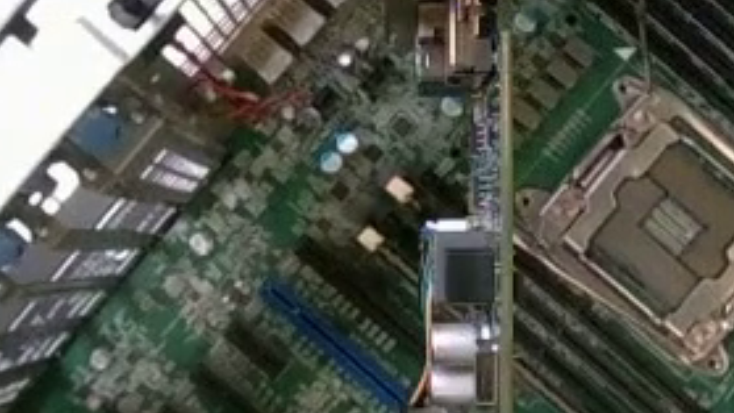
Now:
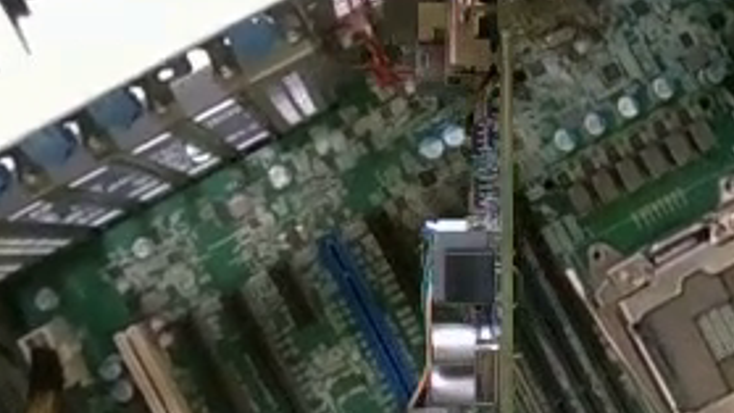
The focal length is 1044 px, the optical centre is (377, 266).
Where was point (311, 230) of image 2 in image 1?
[250, 281]
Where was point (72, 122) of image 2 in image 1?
out of view
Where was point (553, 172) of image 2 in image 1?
[454, 139]
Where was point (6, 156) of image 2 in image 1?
out of view
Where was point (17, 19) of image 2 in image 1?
out of view
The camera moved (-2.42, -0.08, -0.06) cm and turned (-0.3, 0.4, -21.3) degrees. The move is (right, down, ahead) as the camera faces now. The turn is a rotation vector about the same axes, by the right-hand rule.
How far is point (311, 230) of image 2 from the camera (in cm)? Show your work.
In image 1: (250, 281)
Lens distortion: small
Without the rotation = (250, 281) rotated by (0.3, -0.4, 21.3) degrees = (247, 227)
Parallax in x = 247 − 311 = -64 px
Pixels from centre = 247 − 377 = -130 px
Depth = (focal length × move right − pixels from centre × move ahead) / parallax = (1044 × (-2.42) − (-130) × (-0.06)) / (-64) = (-2526.48 − 7.8) / (-64) = -2534.28 / (-64) = 39.6 cm
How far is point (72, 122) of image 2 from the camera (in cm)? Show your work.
In image 1: out of view, so can't triangulate
Estimated depth ≈ 27.1 cm
